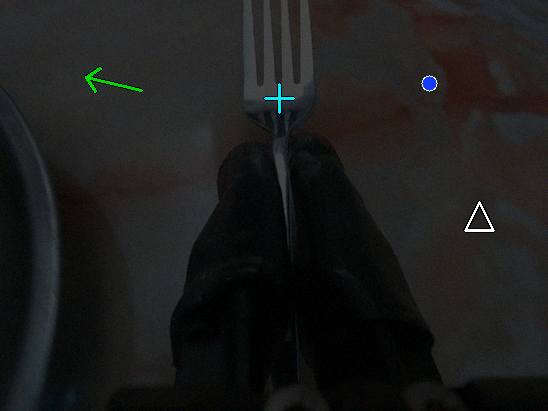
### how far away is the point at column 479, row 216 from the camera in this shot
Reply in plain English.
In camera coordinates, the point at column 479, row 216 has a depth of 0.13 m.

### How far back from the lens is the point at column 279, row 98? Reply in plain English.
The depth of the point at column 279, row 98 is 0.11 m.

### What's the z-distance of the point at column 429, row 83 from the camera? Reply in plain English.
The camera sees the point at column 429, row 83 at a depth of 0.16 m.

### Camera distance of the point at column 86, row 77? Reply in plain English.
Measured from the camera, the point at column 86, row 77 is 0.14 m away.

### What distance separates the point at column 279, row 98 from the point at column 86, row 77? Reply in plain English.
The direct distance between the point at column 279, row 98 and the point at column 86, row 77 works out to 0.08 m.

